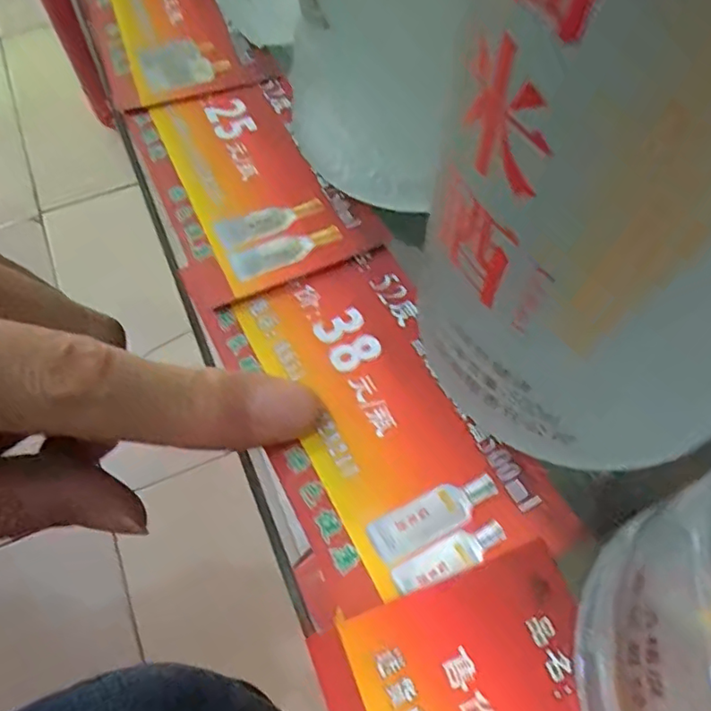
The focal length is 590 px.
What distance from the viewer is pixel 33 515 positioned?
0.482ft

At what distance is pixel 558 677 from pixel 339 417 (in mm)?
64

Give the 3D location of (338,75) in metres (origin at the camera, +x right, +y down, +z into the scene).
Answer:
(-0.005, -0.079, 0.166)

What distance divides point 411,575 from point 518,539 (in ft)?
0.074

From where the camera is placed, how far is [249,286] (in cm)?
14.5

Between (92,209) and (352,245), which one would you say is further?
(92,209)

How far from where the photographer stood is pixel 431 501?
12.1 centimetres

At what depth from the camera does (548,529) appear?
11.8 centimetres

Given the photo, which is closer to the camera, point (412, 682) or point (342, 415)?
point (412, 682)

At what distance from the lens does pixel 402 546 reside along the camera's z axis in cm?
11.7

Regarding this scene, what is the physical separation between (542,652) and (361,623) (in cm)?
3.4

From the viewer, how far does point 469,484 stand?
0.122 metres

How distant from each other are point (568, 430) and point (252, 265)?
8.5cm

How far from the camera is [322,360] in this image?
136 millimetres

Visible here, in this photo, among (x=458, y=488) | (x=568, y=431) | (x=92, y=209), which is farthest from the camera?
(x=92, y=209)

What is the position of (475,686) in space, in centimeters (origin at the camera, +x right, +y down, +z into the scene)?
(2.2, 5.9, 10.5)

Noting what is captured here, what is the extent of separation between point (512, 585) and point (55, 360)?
97 millimetres

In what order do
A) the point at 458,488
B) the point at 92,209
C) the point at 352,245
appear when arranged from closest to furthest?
1. the point at 458,488
2. the point at 352,245
3. the point at 92,209

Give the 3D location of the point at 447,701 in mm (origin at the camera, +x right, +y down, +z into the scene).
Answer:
(16, 61, 104)

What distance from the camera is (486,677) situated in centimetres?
10.6

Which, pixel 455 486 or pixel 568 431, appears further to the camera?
pixel 455 486

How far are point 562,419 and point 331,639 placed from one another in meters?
0.057

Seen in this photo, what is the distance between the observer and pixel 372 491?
4.79 inches
